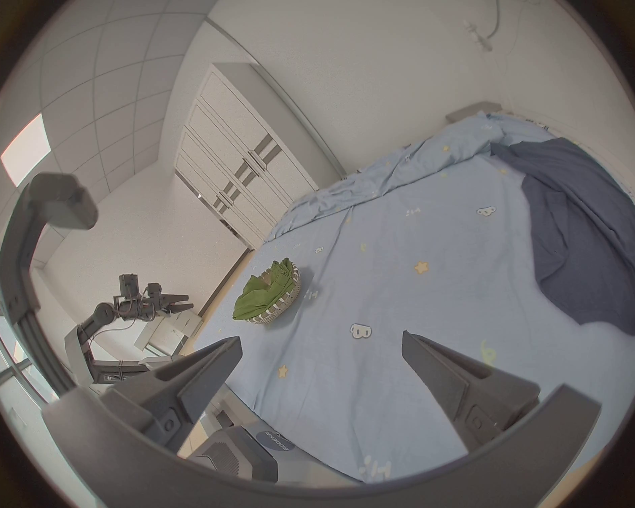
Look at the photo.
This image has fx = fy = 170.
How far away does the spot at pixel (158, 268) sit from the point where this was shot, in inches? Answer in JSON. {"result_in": 94.9}
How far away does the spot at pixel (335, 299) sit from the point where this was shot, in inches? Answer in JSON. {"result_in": 18.7}
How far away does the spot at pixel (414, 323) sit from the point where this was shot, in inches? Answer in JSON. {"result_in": 11.5}
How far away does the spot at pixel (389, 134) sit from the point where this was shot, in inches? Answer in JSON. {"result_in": 53.0}
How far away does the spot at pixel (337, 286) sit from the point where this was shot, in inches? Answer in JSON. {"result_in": 19.9}
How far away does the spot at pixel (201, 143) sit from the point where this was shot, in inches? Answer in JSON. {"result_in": 58.1}
